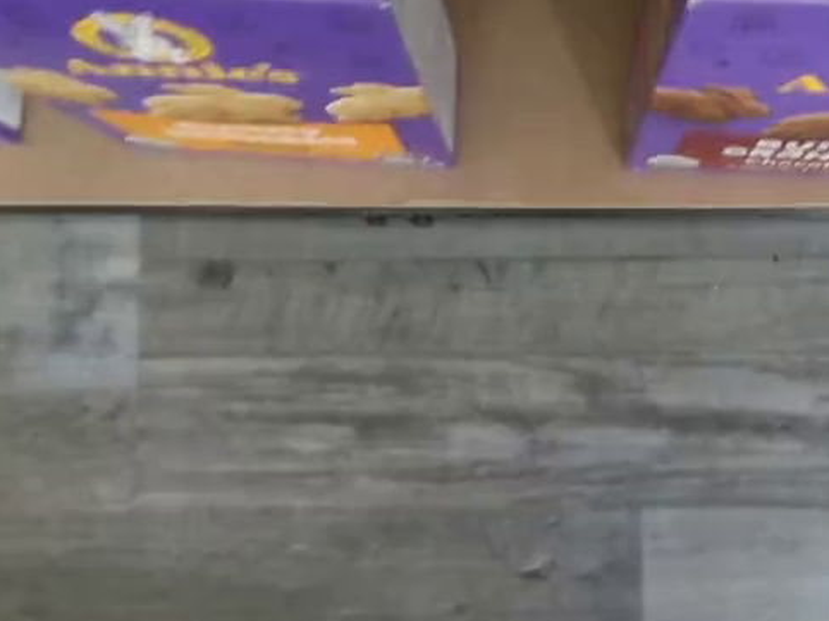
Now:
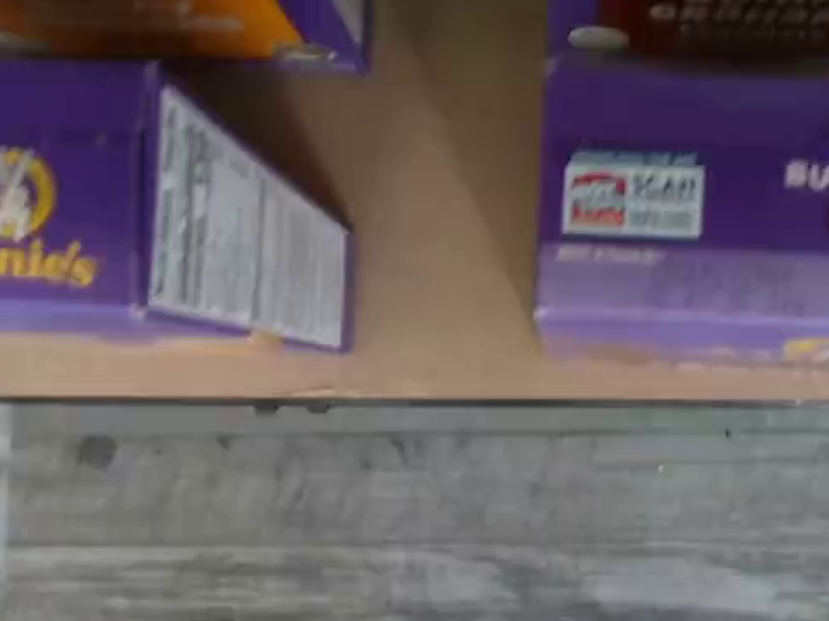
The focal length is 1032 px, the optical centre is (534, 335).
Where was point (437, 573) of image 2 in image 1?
[518, 381]
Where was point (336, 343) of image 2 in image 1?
[450, 147]
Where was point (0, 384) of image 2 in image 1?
[150, 192]
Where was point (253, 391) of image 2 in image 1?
[370, 200]
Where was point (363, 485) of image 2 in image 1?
[452, 305]
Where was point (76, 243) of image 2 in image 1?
out of view
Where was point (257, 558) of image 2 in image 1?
[360, 367]
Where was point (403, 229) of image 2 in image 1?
[500, 57]
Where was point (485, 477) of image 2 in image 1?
[560, 297]
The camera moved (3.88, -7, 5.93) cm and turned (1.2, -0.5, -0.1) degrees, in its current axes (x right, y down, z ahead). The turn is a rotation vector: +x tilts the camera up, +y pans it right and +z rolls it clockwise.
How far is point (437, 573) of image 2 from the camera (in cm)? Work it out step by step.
Match in image 1: (518, 381)
Lens distortion: small
Without the rotation = (518, 381) rotated by (-1.2, 0.5, 0.1) degrees = (527, 403)
Shift in y = 403 − 573 = -170 px
Pixels from centre = 403 − 335 = 68 px
Depth = (focal length × move down − pixels from centre × move ahead) ÷ shift = (1032 × (-7) − 68 × 5.93) ÷ (-170) = (-7224 − 403.24) ÷ (-170) = -7627.24 ÷ (-170) = 44.9 cm
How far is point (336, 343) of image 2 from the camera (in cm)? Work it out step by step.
Match in image 1: (450, 147)
Lens distortion: small
Without the rotation = (450, 147) rotated by (-1.2, 0.5, 0.1) degrees = (460, 169)
Shift in y = 169 − 343 = -174 px
Pixels from centre = 169 − 335 = -166 px
Depth = (focal length × move down − pixels from centre × move ahead) ÷ shift = (1032 × (-7) − (-166) × 5.93) ÷ (-174) = (-7224 − (-984.38)) ÷ (-174) = -6239.62 ÷ (-174) = 35.9 cm
